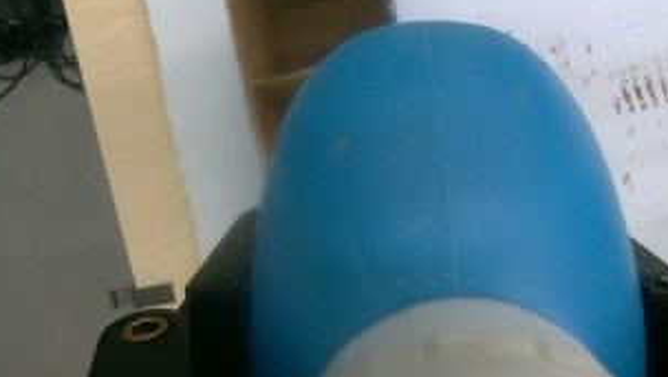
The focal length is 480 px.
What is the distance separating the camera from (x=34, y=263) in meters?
1.26

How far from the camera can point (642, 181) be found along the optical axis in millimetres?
425

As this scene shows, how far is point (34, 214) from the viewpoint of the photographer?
1252 mm

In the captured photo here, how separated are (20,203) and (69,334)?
0.35m

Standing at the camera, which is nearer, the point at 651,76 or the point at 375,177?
the point at 375,177

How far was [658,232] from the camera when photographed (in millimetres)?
424

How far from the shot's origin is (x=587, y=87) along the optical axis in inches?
16.84

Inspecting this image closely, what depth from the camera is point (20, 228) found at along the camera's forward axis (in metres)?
1.26

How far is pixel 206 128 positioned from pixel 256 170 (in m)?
0.07

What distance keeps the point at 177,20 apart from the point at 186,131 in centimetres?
10.7

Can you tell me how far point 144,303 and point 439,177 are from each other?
1.665ft

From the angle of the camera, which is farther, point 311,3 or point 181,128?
point 181,128

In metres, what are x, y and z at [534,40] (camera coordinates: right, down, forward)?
(0.186, -0.137, 0.432)

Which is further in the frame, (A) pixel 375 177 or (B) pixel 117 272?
(B) pixel 117 272

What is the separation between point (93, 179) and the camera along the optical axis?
1.22 m

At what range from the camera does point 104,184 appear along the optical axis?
1.22 m

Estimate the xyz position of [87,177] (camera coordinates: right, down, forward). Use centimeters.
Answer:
(-60.5, -2.6, 122.6)

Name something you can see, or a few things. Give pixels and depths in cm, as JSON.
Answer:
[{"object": "smudges", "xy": [651, 89], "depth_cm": 42.1}, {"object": "blue bottle", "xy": [444, 192], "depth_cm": 6.8}, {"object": "box", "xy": [305, 14], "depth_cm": 45.2}]
